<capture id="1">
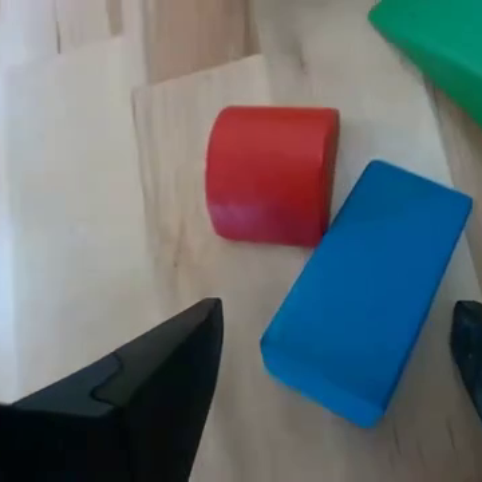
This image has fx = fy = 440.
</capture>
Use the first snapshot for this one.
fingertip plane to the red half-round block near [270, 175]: 7 millimeters.
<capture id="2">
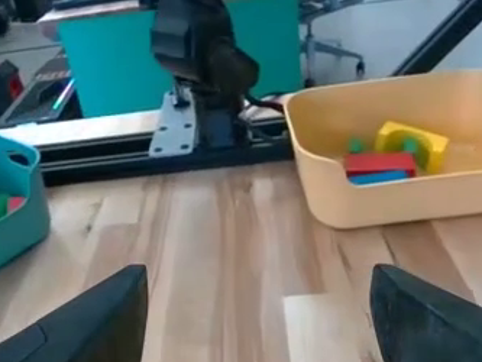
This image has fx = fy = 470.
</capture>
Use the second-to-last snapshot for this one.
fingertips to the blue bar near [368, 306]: 5 millimeters right / 8 millimeters up / 8 millimeters back.
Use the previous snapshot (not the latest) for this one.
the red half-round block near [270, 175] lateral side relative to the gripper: Left.
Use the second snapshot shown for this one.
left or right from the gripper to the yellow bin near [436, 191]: Right.
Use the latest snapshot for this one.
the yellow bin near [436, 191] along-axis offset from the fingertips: 258 millimeters.
